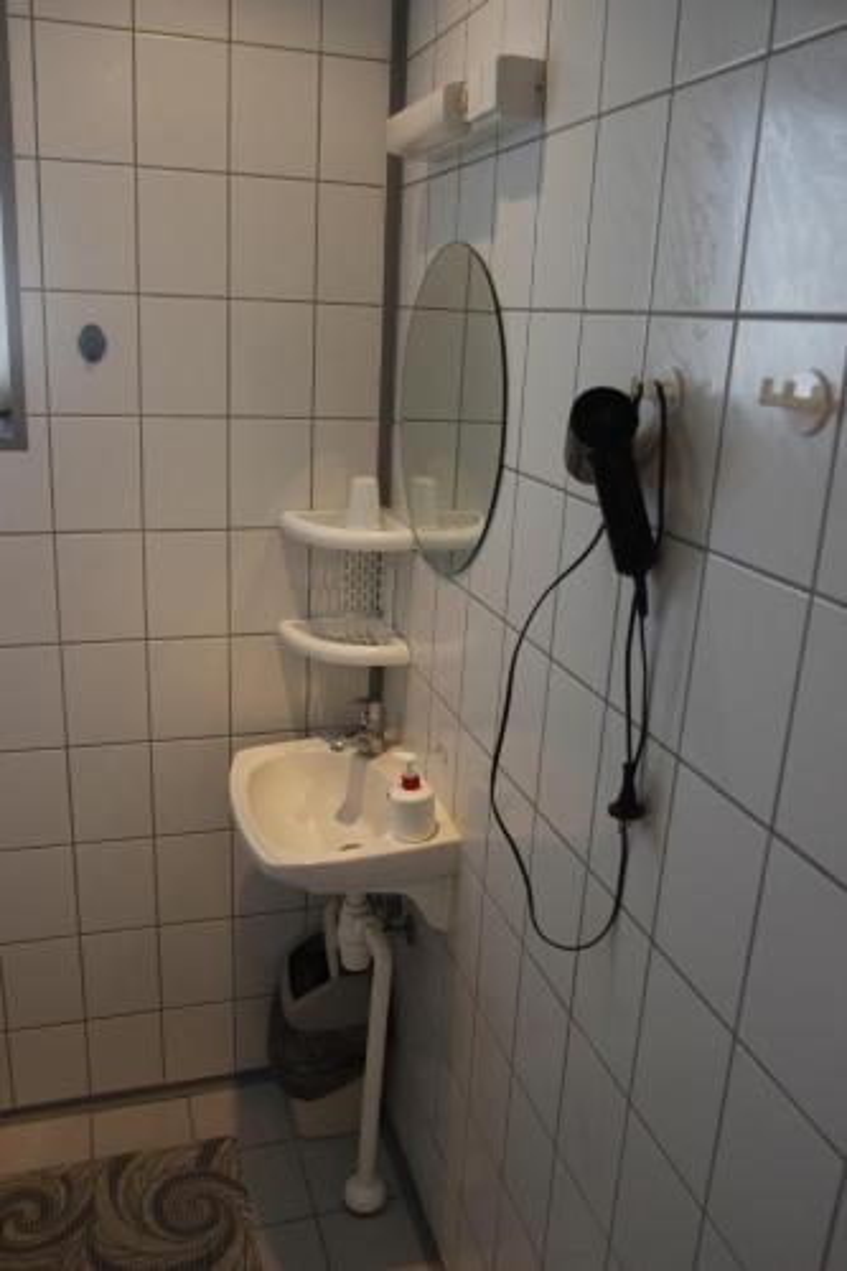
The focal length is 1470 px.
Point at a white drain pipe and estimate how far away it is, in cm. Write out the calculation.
Position in the image: (377, 951)
Edge pixels: (364, 898), (370, 1211)
Apparent size = √((370 − 364)² + (1211 − 898)²) = 313 px
Real size ≈ 57.6 cm
Depth = focal length × real size ÷ apparent size = 1470 × 57.6 ÷ 313 = 270.5 cm
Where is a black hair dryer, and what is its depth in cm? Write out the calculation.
Position in the image: (611, 474)
Edge pixels: (591, 390), (639, 578)
Apparent size = √((639 − 591)² + (578 − 390)²) = 194 px
Real size ≈ 23.1 cm
Depth = focal length × real size ÷ apparent size = 1470 × 23.1 ÷ 194 = 175.0 cm
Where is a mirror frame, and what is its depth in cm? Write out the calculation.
Position in the image: (504, 407)
Edge pixels: (456, 575), (461, 240)
Apparent size = √((461 − 456)² + (575 − 240)²) = 335 px
Real size ≈ 53.3 cm
Depth = focal length × real size ÷ apparent size = 1470 × 53.3 ÷ 335 = 233.9 cm
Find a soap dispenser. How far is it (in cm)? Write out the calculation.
Position in the image: (410, 804)
Edge pixels: (408, 751), (415, 842)
Apparent size = √((415 − 408)² + (842 − 751)²) = 91 px
Real size ≈ 15.2 cm
Depth = focal length × real size ÷ apparent size = 1470 × 15.2 ÷ 91 = 245.5 cm
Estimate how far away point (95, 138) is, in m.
2.456
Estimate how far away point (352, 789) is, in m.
2.795
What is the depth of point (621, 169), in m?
1.832
